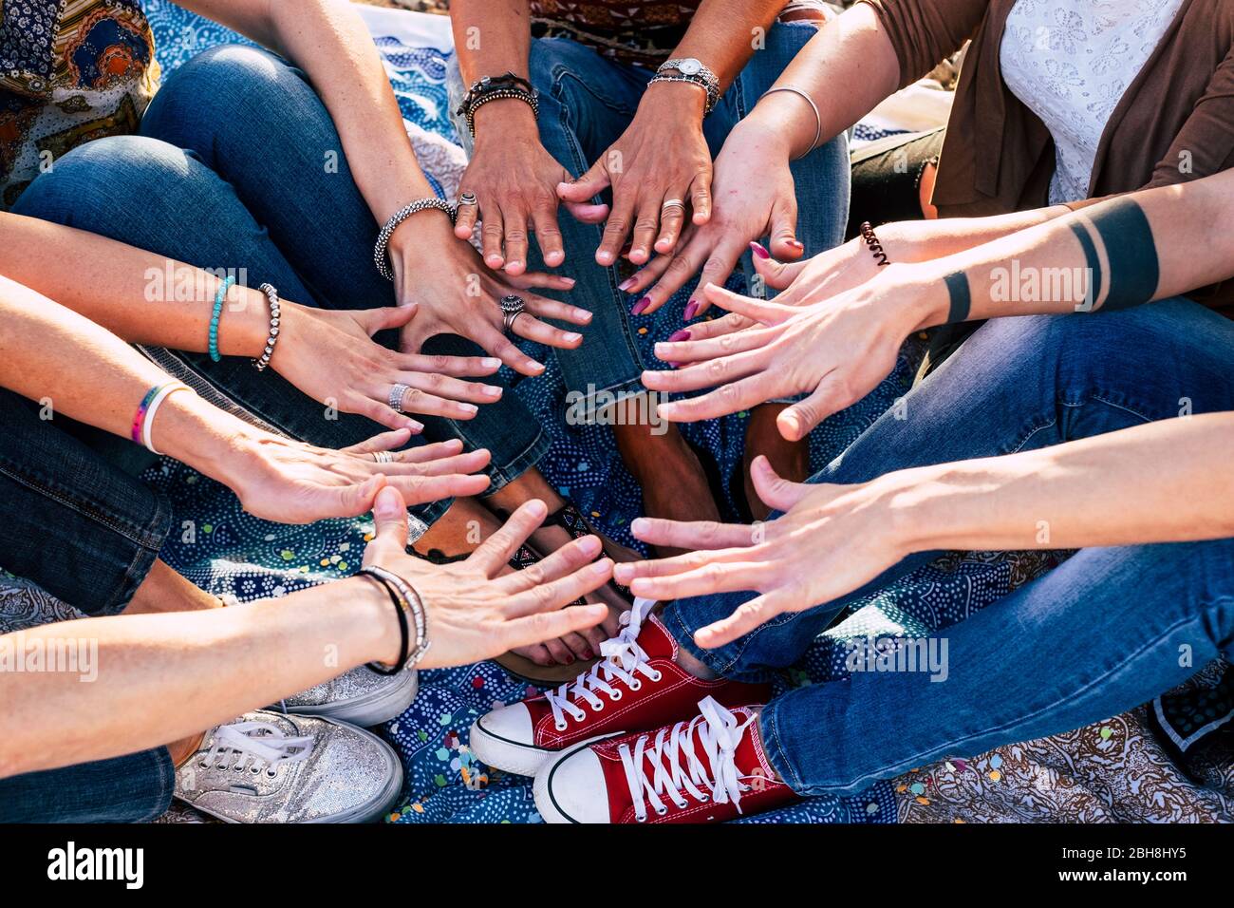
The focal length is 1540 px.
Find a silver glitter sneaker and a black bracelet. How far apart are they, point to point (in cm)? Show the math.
Silver glitter sneaker: at (291, 772), depth ≈ 111.9 cm
Black bracelet: at (401, 625), depth ≈ 96.3 cm
Offset in the image plane ≈ 16.0 cm
Depth offset = 111.9 - 96.3 = 15.6 cm
Total distance = √(offset in the image plane² + depth offset²) = √(16.0² + 15.6²) = 22.3 cm
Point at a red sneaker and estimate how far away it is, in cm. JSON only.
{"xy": [604, 698], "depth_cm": 114.2}
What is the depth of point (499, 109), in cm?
124.4
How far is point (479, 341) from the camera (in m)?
1.187
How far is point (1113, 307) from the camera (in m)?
1.054
